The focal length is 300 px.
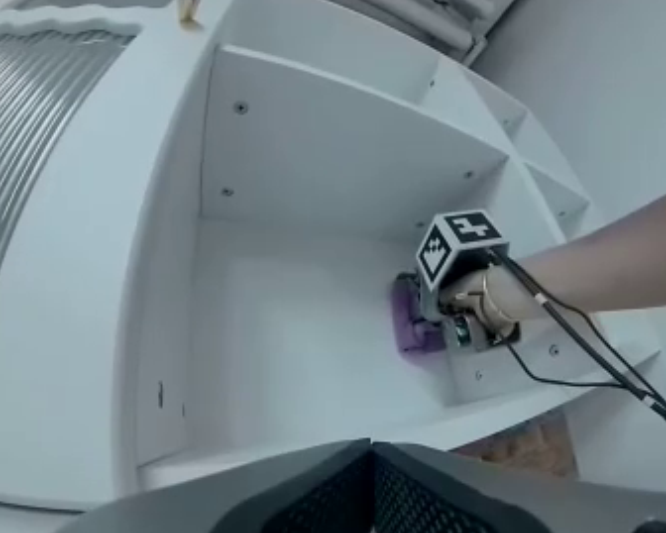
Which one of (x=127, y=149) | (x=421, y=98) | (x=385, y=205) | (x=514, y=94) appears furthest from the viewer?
(x=514, y=94)

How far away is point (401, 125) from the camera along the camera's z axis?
32.9cm

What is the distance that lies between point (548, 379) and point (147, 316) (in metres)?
0.40

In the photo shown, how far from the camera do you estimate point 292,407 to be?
34.1 cm

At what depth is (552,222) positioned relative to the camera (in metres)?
0.33

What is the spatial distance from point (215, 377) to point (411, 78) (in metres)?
0.65

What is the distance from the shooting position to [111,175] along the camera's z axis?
0.12 meters

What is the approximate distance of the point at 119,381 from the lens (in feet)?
0.29

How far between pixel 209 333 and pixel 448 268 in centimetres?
29.2

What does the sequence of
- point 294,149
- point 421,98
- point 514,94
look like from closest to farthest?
point 294,149
point 421,98
point 514,94

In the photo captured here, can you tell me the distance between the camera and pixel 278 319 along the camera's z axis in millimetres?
394

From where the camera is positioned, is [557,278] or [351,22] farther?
[351,22]

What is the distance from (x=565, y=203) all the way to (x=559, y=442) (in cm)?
59.3

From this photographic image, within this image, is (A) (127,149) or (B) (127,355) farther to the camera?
(A) (127,149)

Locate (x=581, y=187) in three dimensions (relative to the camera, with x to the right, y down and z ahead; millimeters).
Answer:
(532, -185, 513)

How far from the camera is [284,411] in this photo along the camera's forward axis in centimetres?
33.6

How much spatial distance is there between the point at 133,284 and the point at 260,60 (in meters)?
0.24

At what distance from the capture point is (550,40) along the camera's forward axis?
2.718ft

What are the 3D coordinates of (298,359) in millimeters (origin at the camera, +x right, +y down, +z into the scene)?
(-46, 120, 376)

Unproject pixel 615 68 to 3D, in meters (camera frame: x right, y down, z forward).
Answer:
(0.866, -0.666, 0.615)

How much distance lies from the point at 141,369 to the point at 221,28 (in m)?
0.29

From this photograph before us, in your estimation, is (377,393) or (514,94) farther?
(514,94)

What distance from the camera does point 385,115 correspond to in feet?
1.03
